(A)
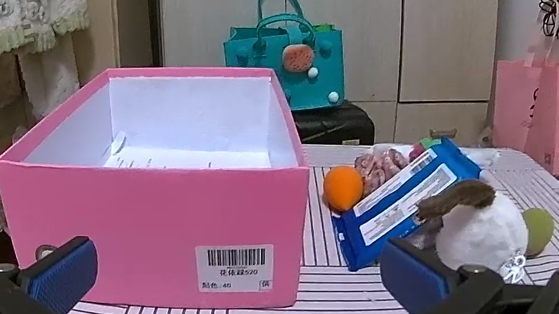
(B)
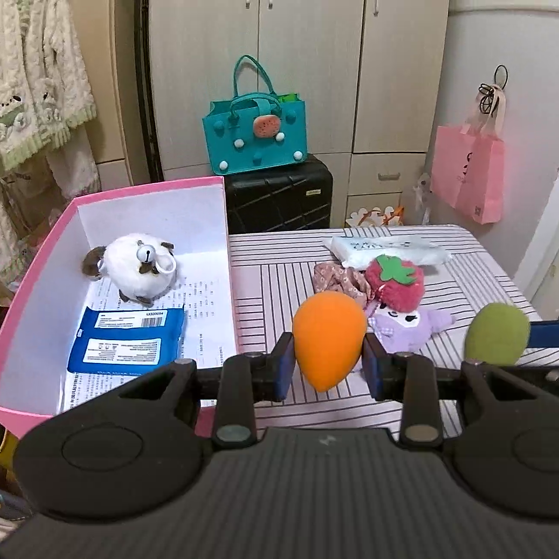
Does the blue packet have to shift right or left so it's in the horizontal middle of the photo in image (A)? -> left
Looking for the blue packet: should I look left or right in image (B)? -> left
